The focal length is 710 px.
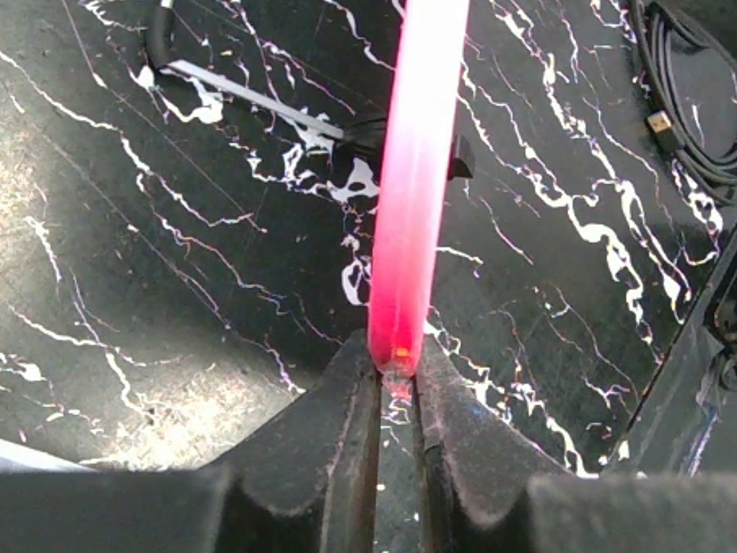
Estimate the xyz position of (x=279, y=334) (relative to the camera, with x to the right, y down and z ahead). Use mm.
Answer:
(-41, 27, 329)

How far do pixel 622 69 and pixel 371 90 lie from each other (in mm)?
211

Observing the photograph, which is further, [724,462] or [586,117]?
[724,462]

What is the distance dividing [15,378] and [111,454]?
4.7 cm

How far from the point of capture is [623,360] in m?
0.452

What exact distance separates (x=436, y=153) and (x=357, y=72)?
26.7cm

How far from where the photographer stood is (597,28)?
0.465 m

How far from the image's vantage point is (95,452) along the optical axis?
285 mm

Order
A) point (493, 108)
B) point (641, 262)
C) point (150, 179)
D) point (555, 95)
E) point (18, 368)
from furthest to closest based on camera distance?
point (641, 262), point (555, 95), point (493, 108), point (150, 179), point (18, 368)

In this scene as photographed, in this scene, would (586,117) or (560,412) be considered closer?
(560,412)

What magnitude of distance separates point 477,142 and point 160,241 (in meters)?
0.190

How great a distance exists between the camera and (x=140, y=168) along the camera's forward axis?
0.302m

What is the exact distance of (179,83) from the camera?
0.313 metres

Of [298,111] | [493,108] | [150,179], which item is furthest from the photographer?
[493,108]

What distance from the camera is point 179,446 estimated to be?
0.989 feet

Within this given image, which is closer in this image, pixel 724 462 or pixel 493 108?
pixel 493 108

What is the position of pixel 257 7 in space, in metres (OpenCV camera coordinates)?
(-0.052, -0.129, 0.335)

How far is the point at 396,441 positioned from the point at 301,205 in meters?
0.127

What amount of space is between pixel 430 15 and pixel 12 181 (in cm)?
22.4

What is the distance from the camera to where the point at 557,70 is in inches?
17.31

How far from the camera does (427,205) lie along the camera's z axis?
111 mm

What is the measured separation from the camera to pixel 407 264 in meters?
0.112

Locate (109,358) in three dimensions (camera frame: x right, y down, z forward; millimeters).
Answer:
(-104, 33, 290)
